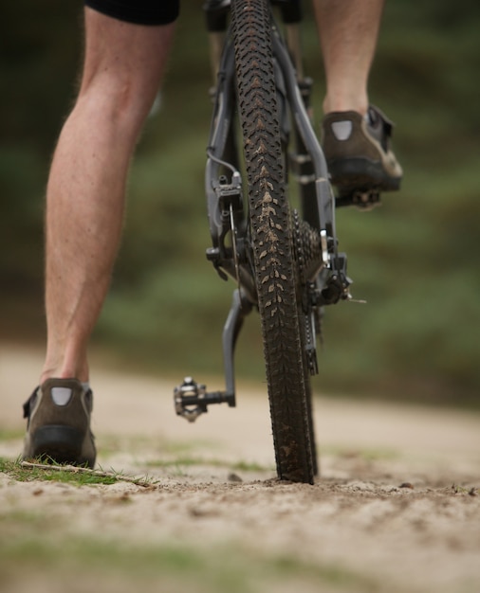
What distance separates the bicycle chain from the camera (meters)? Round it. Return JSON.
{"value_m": 1.9}
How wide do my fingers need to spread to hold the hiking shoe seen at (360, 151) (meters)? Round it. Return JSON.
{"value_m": 0.1}
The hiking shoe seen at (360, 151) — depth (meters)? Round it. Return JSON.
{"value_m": 2.1}
